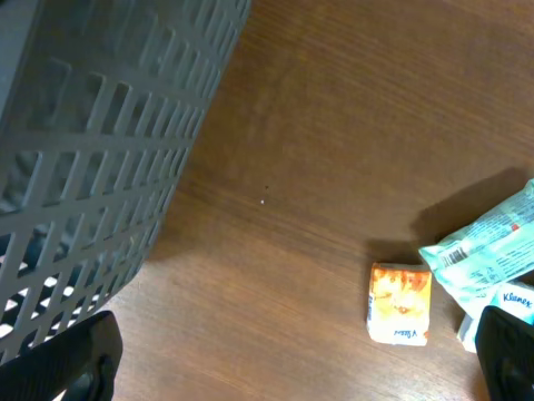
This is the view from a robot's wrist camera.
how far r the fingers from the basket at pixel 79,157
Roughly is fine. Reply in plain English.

The distance separating the basket at pixel 79,157 from the fingertips is 6 inches.

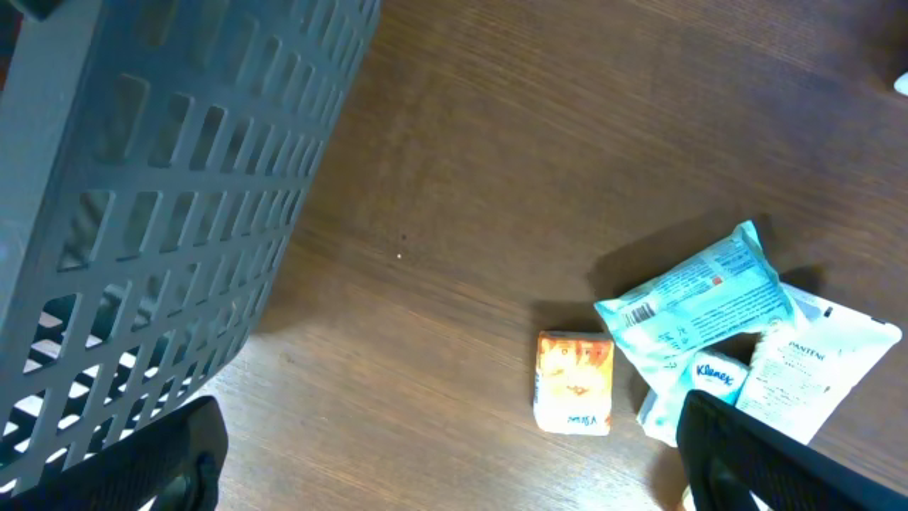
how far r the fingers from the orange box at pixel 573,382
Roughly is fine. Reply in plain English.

The distance separating the orange box from the fingertips is 11 inches.

